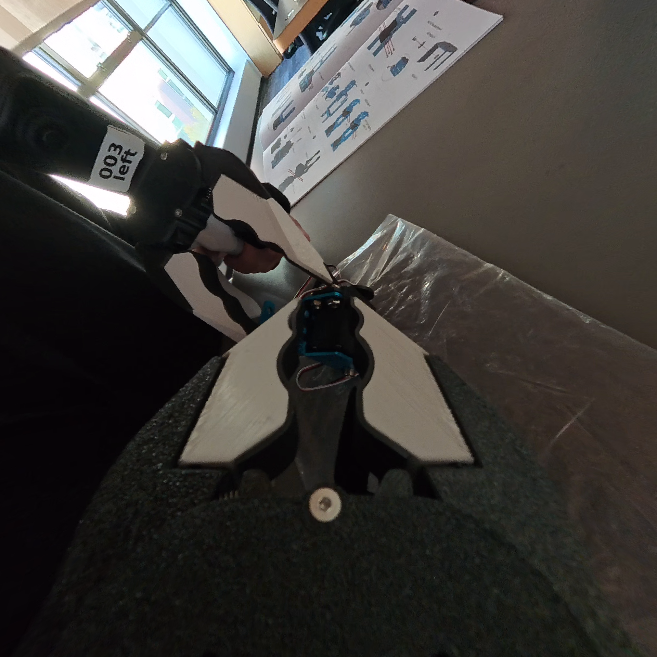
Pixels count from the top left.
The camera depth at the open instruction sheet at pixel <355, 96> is 34 centimetres.
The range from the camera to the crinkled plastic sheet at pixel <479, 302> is 16 centimetres.
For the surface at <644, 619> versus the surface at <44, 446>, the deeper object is the surface at <44, 446>.
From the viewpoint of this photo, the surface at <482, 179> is 19 centimetres away.
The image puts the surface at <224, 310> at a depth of 17 centimetres.
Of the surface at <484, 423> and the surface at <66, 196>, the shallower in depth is the surface at <484, 423>.
